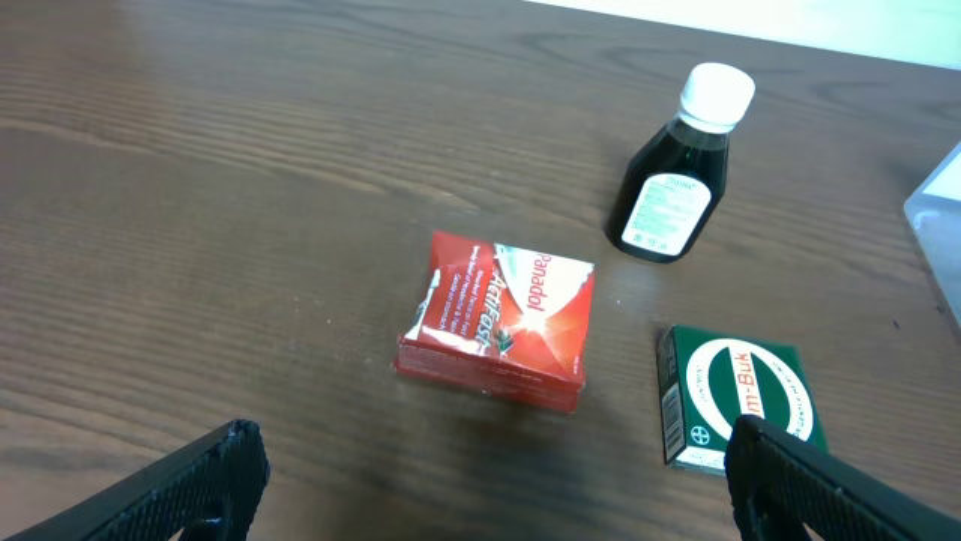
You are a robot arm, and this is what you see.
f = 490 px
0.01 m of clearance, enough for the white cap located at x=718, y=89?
nope
